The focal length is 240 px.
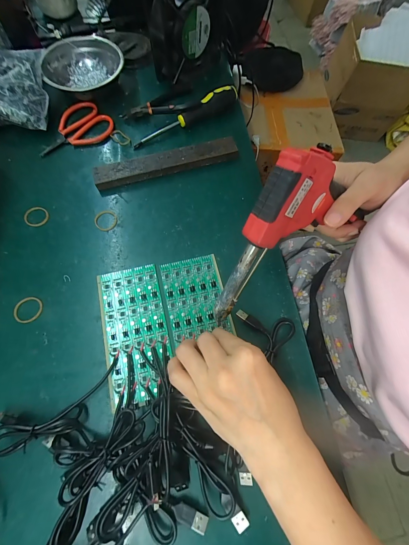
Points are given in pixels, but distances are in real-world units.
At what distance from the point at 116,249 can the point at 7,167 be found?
8.29 inches

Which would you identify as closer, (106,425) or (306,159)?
(306,159)

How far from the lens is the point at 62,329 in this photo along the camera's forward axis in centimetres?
27.1

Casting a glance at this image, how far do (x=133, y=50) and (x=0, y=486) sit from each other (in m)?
0.632

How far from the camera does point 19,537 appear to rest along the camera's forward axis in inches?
8.27

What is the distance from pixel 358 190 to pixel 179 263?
0.671 ft

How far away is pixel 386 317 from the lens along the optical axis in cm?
19.7

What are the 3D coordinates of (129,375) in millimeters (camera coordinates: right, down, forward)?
(-81, 111, 255)

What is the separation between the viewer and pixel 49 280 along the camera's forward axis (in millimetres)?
290

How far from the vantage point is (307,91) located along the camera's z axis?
897 millimetres

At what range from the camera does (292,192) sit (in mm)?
189

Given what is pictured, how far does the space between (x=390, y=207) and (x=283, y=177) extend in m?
0.111

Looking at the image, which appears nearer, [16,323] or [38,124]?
[16,323]

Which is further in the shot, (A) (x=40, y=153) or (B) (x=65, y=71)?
(B) (x=65, y=71)

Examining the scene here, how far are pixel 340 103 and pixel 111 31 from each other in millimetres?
1244

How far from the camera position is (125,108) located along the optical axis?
393 mm

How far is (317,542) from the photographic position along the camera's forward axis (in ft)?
0.507

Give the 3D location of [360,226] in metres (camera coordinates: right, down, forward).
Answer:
(0.170, -0.050, 0.257)

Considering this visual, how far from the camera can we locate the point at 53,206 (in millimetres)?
326

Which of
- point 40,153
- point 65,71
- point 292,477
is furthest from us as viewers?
point 65,71

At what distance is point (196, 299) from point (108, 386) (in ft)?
0.440

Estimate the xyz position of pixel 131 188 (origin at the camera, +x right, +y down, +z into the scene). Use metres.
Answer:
(-0.106, -0.122, 0.344)

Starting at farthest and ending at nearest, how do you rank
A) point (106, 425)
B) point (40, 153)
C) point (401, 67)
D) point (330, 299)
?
point (401, 67) → point (40, 153) → point (330, 299) → point (106, 425)
